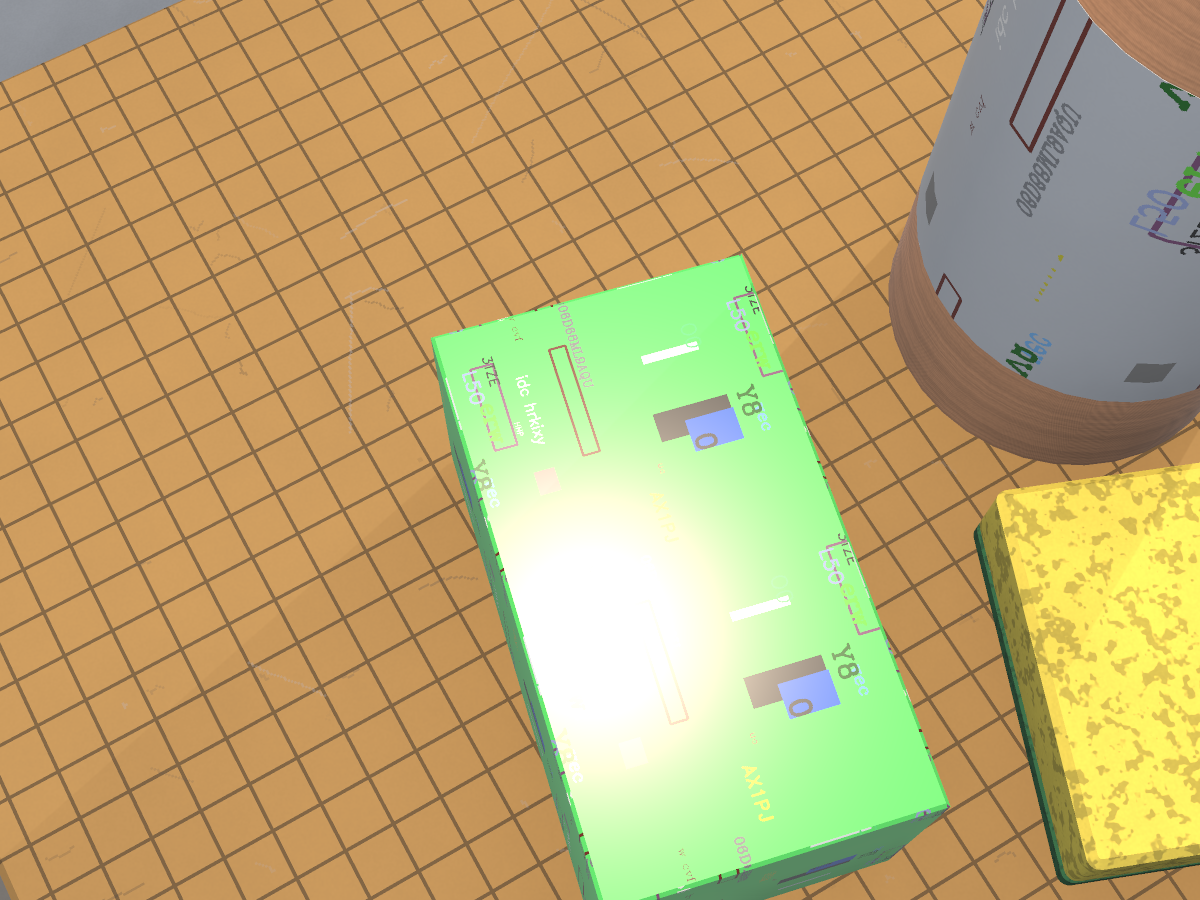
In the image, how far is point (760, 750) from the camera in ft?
1.079

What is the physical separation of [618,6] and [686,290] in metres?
0.143

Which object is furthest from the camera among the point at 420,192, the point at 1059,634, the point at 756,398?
the point at 420,192

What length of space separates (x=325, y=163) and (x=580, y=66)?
74mm

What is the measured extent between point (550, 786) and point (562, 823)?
11mm

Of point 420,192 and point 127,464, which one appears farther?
point 420,192

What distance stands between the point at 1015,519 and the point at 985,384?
3.4 centimetres

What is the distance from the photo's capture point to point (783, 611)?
13.35 inches

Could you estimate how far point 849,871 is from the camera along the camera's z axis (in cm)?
38.7

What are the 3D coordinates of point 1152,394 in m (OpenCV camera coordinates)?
(0.124, -0.012, 0.388)

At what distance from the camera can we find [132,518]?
41.9 cm

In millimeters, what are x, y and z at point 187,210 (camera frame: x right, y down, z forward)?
(-108, -63, 451)

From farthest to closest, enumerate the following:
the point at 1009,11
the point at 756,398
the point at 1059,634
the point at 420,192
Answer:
the point at 420,192, the point at 1059,634, the point at 756,398, the point at 1009,11

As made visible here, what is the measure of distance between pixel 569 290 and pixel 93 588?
0.139m

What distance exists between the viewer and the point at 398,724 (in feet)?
1.318

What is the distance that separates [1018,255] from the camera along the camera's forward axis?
1.169 ft

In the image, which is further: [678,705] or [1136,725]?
[1136,725]

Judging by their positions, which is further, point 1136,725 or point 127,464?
point 127,464

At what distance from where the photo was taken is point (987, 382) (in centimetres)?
40.5

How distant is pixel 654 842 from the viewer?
1.057 ft

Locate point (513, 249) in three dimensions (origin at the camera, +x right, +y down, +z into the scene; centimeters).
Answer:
(-2.2, -5.2, 44.8)

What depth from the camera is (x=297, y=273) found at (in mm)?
444

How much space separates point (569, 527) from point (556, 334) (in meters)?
0.043
